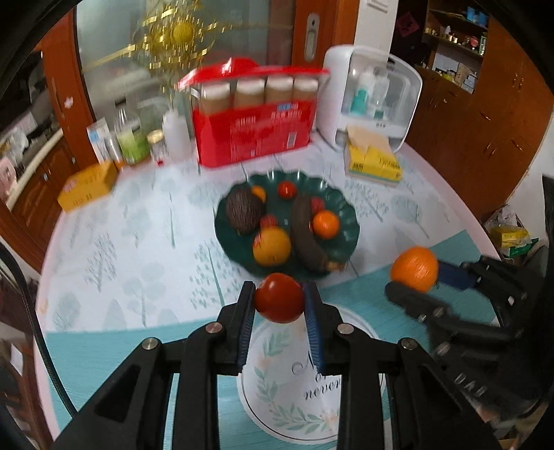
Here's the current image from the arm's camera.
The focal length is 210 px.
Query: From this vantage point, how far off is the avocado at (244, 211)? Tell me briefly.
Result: The scene depth at the avocado at (244, 211) is 31.7 centimeters.
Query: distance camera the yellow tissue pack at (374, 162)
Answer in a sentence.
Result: The estimated depth of the yellow tissue pack at (374, 162) from the camera is 42.1 centimeters.
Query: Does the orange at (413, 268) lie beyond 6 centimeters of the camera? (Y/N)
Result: Y
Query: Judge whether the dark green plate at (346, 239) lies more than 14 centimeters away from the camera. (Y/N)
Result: Y
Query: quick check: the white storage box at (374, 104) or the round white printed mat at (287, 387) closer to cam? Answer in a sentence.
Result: Of the white storage box at (374, 104) and the round white printed mat at (287, 387), the shallower in depth is the round white printed mat.
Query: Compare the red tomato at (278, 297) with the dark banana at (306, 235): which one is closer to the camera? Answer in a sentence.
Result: Looking at the red tomato at (278, 297) and the dark banana at (306, 235), the camera sits closer to the red tomato.
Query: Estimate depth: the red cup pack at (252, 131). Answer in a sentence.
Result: The distance from the camera to the red cup pack at (252, 131) is 40.6 centimeters.
